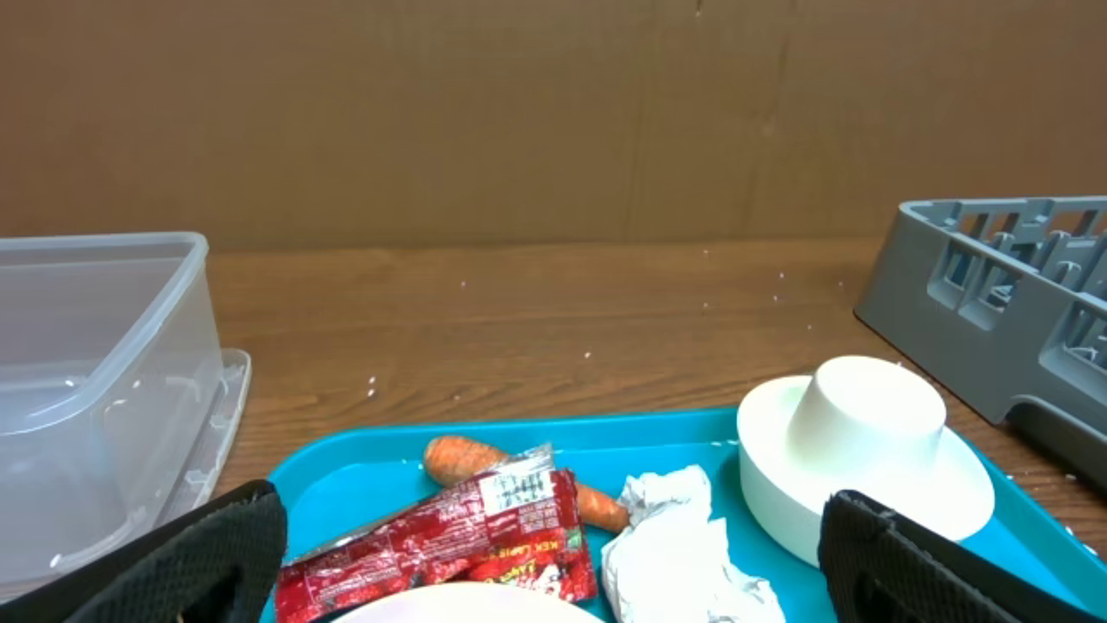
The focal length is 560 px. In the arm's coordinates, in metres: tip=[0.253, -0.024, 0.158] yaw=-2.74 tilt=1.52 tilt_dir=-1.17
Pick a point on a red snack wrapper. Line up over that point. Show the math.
Red snack wrapper: at (497, 530)
Spot straight below the gripper: below the image
Error right in the image ≈ -0.019 m
Error up in the image ≈ 0.114 m
Image right, in the arm's axes = (cos(yaw), sin(yaw)) = (cos(-2.74), sin(-2.74)) = (-0.920, -0.391)
Image up, in the arm's axes = (-sin(yaw), cos(yaw)) = (0.391, -0.920)
Move = error right × image right + error up × image up = -0.019 × (-0.920, -0.391) + 0.114 × (0.391, -0.920) = (0.062, -0.097) m
Goal = tip + move = (0.253, -0.024) + (0.062, -0.097) = (0.315, -0.121) m
Length of the move = √(0.062² + (-0.097)²) = 0.115 m
Lined up already (within 0.02 m)? 0.115 ≥ 0.02, so no
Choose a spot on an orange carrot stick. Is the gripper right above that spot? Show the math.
Orange carrot stick: at (459, 457)
Spot straight below the gripper: below the image
Error right in the image ≈ -0.044 m
Error up in the image ≈ 0.160 m
Image right, in the arm's axes = (cos(yaw), sin(yaw)) = (cos(-2.74), sin(-2.74)) = (-0.920, -0.391)
Image up, in the arm's axes = (-sin(yaw), cos(yaw)) = (0.391, -0.920)
Move = error right × image right + error up × image up = -0.044 × (-0.920, -0.391) + 0.160 × (0.391, -0.920) = (0.103, -0.130) m
Goal = tip + move = (0.253, -0.024) + (0.103, -0.130) = (0.356, -0.154) m
Length of the move = √(0.103² + (-0.130)²) = 0.166 m
Lined up (within 0.02 m)? 0.166 ≥ 0.02, so no
